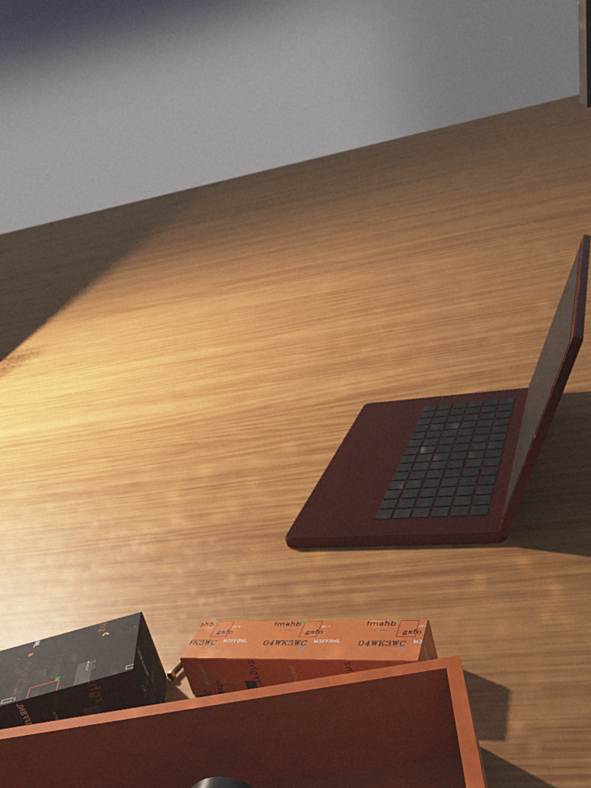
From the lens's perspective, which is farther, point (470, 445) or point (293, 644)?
point (470, 445)

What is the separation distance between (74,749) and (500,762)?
0.279 m

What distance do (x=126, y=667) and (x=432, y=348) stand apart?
2.590 ft

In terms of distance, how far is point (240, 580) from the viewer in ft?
2.593

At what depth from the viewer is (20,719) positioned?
594 millimetres

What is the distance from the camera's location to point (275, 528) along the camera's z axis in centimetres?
86.8

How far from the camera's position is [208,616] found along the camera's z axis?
2.453 ft

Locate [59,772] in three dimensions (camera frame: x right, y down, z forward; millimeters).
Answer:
(-160, 257, 553)

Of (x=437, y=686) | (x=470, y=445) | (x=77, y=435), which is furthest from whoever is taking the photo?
(x=77, y=435)

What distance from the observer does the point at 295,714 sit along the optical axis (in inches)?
20.57

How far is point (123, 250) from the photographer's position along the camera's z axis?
315.2 centimetres

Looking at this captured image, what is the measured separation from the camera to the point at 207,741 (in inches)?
21.07

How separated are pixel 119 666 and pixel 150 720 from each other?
75 mm

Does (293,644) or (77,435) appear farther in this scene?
(77,435)

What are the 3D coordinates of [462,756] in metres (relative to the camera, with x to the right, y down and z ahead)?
(0.090, 0.194, 0.437)

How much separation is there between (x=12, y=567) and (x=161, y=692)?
0.362 metres

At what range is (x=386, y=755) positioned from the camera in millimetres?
530
